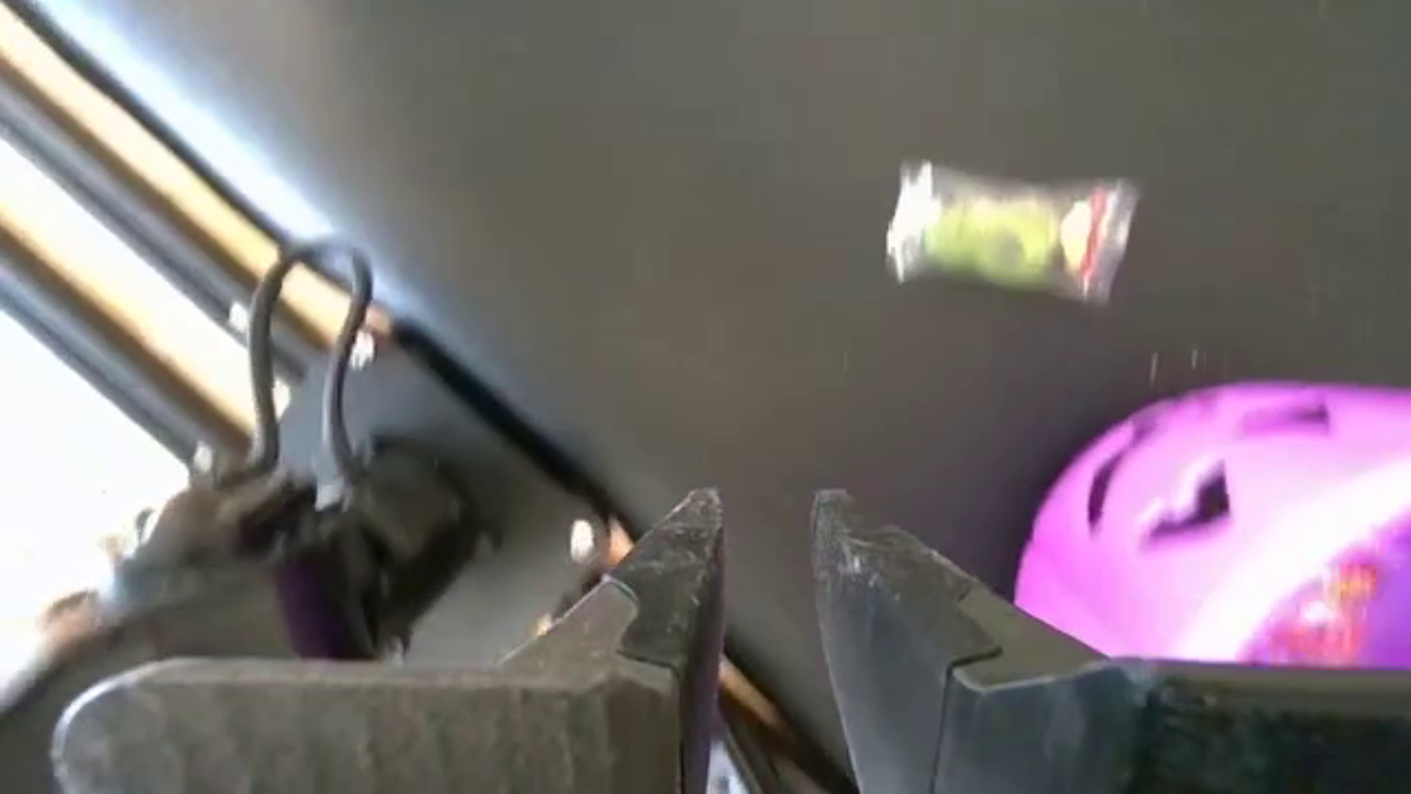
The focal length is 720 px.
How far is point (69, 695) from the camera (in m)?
0.119
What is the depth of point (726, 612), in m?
0.288
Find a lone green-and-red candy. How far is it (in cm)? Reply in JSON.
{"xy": [1010, 232], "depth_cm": 25.6}
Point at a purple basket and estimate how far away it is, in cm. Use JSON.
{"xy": [1237, 519], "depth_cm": 15.5}
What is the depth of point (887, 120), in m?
0.253
